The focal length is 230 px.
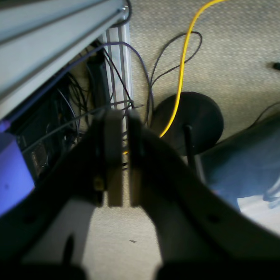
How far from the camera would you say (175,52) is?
59.3 cm

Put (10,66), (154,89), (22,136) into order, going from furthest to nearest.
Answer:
(154,89) → (22,136) → (10,66)

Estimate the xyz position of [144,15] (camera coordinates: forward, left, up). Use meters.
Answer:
(0.546, -0.010, 0.300)

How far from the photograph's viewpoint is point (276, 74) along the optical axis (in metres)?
0.607

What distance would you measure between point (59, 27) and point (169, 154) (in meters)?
0.191

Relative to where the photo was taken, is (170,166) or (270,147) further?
(270,147)

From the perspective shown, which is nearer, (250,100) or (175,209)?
(175,209)

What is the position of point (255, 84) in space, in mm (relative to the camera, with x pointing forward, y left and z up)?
(627, -304, 146)

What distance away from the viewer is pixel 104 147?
0.314 feet

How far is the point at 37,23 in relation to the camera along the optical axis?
0.181 metres

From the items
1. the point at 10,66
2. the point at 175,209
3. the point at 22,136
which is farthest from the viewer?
the point at 22,136

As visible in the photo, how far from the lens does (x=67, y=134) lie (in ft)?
2.261

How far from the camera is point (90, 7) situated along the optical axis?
290 millimetres

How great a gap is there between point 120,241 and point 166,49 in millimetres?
898

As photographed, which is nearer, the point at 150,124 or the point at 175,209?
the point at 175,209

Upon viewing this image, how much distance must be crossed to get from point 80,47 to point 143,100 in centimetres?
41.5

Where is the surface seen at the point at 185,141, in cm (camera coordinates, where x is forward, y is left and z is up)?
(64.6, -12.6, -0.4)

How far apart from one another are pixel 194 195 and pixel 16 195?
0.114m

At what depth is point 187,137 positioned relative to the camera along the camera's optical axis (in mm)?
646

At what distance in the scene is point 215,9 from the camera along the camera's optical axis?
53.2 centimetres

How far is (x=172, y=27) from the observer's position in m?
0.561

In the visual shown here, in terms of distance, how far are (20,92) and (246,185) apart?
25.22 inches

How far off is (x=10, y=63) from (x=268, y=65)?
0.621 meters
